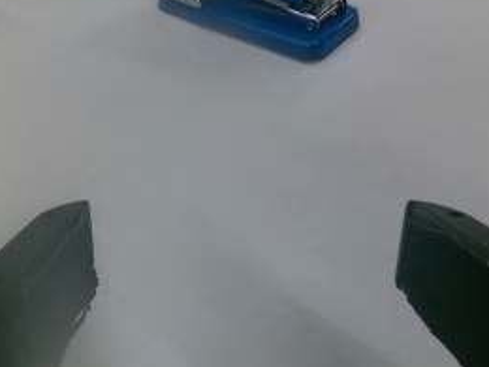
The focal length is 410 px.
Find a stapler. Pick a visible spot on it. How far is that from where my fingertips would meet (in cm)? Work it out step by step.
Where the fingertips would meet: at (240, 221), depth ≈ 11.2 cm
Stapler: at (268, 6), depth ≈ 23.1 cm
Forward = object depth - fingertip depth = 23.1 - 11.2 = 11.9 cm
Right of the fingertips ≈ 2.5 cm
Down from the fingertips ≈ -11.4 cm
Straight-line distance = √(forward² + right² + down²) = √(11.9² + 2.5² + (-11.4)²) = 16.7 cm
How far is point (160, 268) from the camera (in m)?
0.161
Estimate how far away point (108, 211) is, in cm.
18.2
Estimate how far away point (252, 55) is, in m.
0.235
